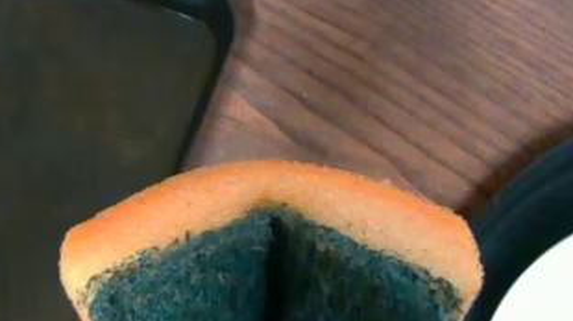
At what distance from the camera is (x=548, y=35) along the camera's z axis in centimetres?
35.5

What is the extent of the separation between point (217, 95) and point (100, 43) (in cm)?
6.6

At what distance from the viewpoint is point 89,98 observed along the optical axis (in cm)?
30.9

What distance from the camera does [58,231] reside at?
0.295 m

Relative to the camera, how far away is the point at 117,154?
30.6cm

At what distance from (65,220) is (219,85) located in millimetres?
106

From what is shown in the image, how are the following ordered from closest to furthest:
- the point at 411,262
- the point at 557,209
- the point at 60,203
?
the point at 411,262, the point at 60,203, the point at 557,209

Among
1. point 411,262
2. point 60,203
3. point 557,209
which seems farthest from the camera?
point 557,209

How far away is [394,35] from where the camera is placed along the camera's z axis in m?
0.342

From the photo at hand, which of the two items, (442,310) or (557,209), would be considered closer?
(442,310)

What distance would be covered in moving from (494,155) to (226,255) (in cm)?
29.9

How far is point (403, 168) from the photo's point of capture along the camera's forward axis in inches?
12.95

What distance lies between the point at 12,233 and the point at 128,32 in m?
0.119

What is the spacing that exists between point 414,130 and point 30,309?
8.71 inches

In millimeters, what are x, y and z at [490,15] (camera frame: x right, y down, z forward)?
(114, -80, 352)

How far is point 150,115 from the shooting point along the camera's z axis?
312 millimetres

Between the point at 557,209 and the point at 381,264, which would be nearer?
the point at 381,264

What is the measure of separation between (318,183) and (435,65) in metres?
0.288

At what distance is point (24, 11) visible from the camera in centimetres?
31.2

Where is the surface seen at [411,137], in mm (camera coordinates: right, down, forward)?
(67, -12, 333)

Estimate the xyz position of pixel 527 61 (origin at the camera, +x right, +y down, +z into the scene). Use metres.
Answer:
(0.134, -0.054, 0.351)

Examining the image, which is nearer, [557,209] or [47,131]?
[47,131]

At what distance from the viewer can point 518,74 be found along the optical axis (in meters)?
0.349
